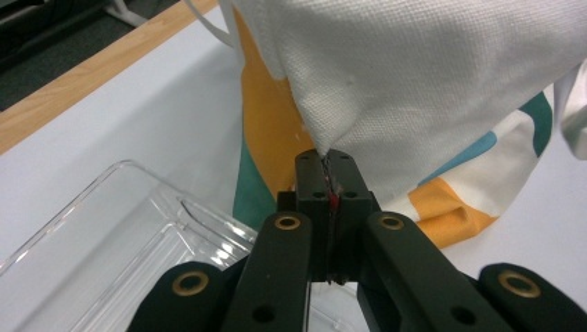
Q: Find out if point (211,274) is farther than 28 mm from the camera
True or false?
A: True.
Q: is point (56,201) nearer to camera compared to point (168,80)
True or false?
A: True.
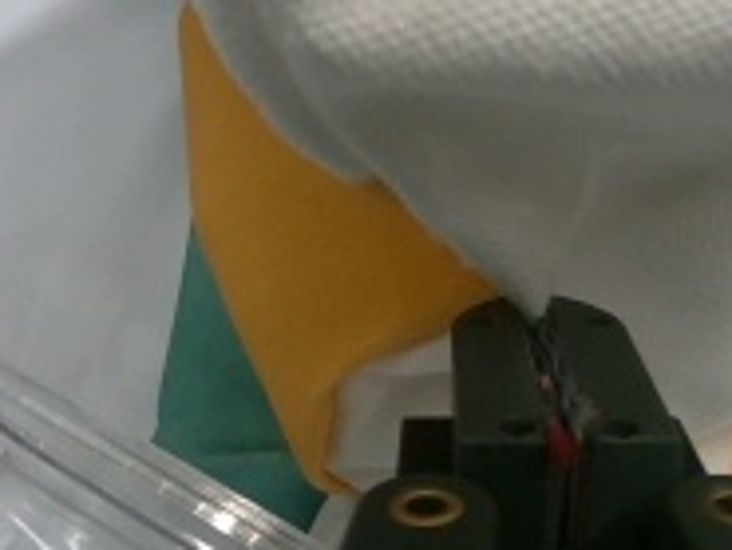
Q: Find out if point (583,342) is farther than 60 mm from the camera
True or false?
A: True.
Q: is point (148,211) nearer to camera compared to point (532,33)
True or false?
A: False.
